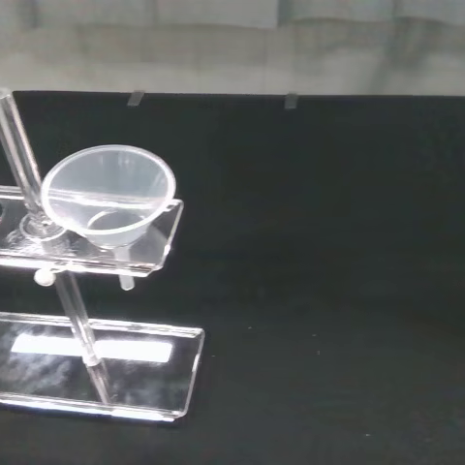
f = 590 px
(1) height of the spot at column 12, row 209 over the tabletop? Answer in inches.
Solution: Its height is 7.2 inches.
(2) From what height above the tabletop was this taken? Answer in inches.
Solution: It's 18.0 inches up.
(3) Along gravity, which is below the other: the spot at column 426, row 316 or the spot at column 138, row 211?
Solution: The spot at column 426, row 316 is lower.
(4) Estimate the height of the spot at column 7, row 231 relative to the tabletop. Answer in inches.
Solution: Its height is 7.1 inches.
